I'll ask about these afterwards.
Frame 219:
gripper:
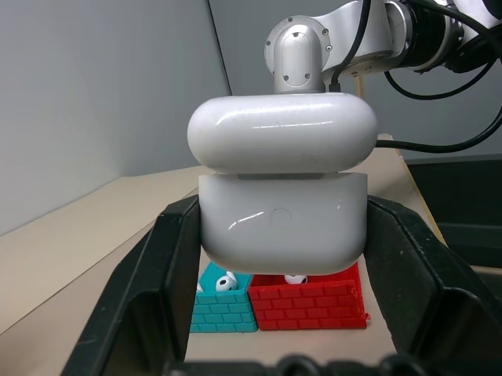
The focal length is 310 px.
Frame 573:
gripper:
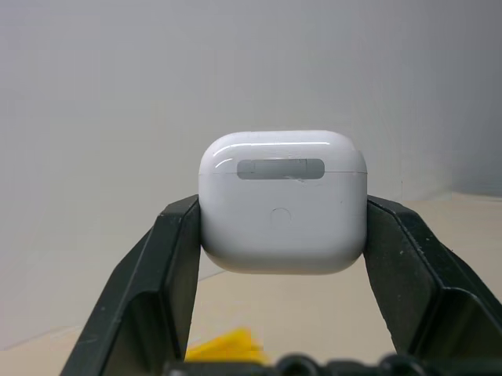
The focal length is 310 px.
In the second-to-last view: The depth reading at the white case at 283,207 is 8.8 cm.
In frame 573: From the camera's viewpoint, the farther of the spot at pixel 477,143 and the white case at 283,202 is the spot at pixel 477,143.
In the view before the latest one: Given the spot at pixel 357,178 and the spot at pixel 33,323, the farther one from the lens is the spot at pixel 33,323.
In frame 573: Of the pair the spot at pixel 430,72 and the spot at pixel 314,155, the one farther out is the spot at pixel 430,72.
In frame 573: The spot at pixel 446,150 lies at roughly 77.4 cm from the camera.
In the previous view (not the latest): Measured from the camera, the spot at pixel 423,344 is 6.4 cm away.
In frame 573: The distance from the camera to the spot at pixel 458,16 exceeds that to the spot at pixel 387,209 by 68.4 cm.
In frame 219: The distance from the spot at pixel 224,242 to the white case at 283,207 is 2.0 cm.
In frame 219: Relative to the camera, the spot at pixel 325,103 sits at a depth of 7.7 cm.
